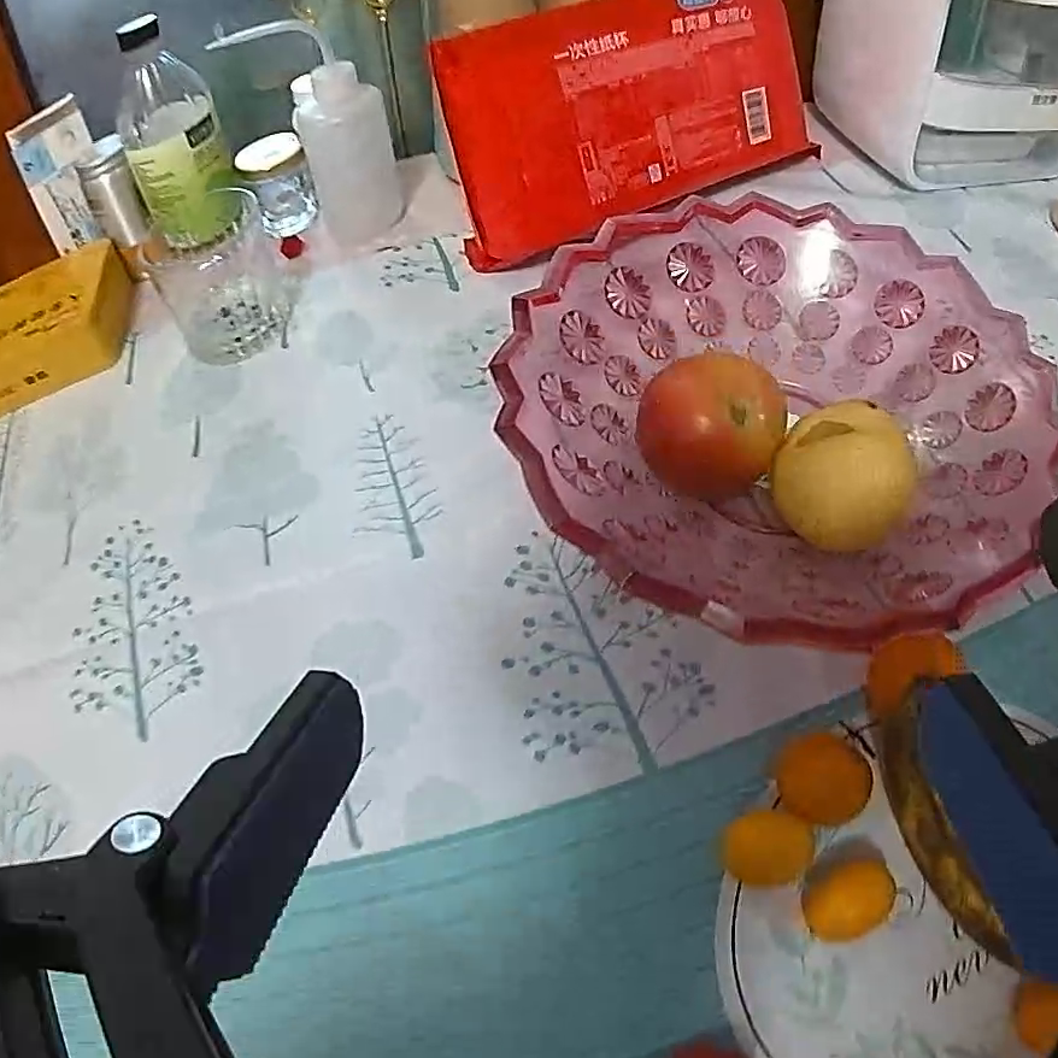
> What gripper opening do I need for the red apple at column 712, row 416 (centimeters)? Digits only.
6.6
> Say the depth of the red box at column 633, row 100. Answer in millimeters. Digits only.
429
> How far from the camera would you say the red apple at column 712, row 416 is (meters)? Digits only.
0.330
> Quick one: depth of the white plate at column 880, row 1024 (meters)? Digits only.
0.224
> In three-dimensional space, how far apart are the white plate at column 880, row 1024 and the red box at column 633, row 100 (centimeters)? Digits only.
51.1
